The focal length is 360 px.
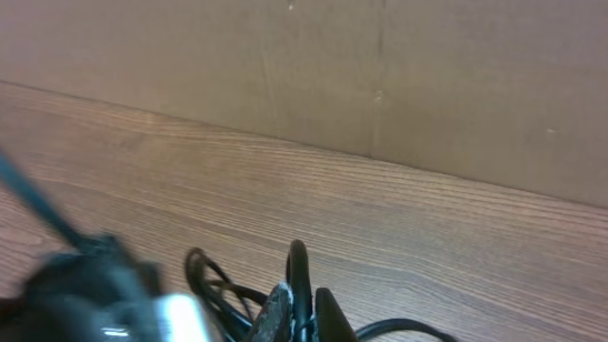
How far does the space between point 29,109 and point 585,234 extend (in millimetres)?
912

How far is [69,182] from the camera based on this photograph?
0.56m

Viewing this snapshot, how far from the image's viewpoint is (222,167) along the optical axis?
0.55 metres

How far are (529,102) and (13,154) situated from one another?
765 mm

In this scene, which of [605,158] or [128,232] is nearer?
[605,158]

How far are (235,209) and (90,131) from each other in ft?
1.07

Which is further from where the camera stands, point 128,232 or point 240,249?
point 128,232

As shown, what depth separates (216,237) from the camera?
1.569ft

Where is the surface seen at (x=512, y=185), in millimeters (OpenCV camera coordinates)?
(277, 20, 470)

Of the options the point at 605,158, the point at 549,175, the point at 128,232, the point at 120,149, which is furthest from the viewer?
the point at 120,149

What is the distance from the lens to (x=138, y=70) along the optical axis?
56.0cm

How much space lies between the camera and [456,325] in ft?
1.25

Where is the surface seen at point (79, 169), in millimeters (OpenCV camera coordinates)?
(-357, -3, 576)

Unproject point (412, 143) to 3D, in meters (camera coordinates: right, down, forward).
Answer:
(0.145, -0.036, 0.476)

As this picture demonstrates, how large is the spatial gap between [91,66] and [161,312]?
61.1cm

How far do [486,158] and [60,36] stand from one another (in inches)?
25.42

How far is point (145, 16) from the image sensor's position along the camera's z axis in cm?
46.5

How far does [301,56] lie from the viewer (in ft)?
1.40

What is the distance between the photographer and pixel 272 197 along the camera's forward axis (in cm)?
50.7

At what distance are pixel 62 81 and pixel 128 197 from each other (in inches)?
12.01

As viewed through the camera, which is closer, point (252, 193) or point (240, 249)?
point (240, 249)

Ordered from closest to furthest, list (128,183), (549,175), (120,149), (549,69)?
1. (549,69)
2. (549,175)
3. (128,183)
4. (120,149)

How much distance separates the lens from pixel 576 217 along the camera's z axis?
1.438 ft
